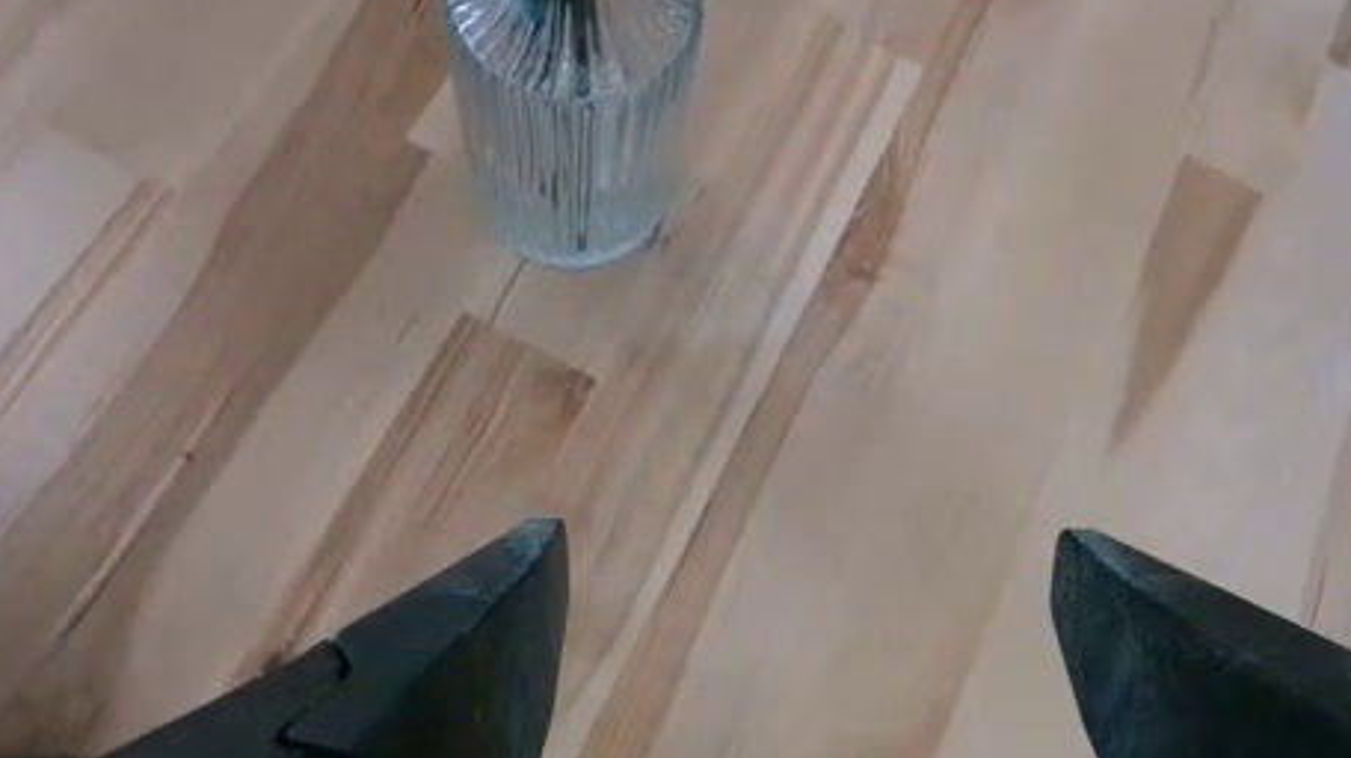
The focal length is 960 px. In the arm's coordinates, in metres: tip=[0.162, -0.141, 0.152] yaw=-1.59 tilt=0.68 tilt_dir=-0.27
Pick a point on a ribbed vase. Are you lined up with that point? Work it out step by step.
Ribbed vase: pixel (573, 75)
Spot straight below the gripper: (657, 660)
Error right in the image ≈ -0.032 m
Error up in the image ≈ 0.119 m
Image right, in the arm's axes = (cos(yaw), sin(yaw)) = (cos(-1.59), sin(-1.59)) = (-0.019, -1.000)
Image up, in the arm's axes = (-sin(yaw), cos(yaw)) = (1.000, -0.019)
Move = error right × image right + error up × image up = -0.032 × (-0.019, -1.000) + 0.119 × (1.000, -0.019) = (0.120, 0.030) m
Goal = tip + move = (0.162, -0.141) + (0.120, 0.030) = (0.282, -0.111) m
Distance to move = √(0.120² + 0.030²) = 0.124 m
Lined up (within 0.02 m)? 0.124 ≥ 0.02, so no
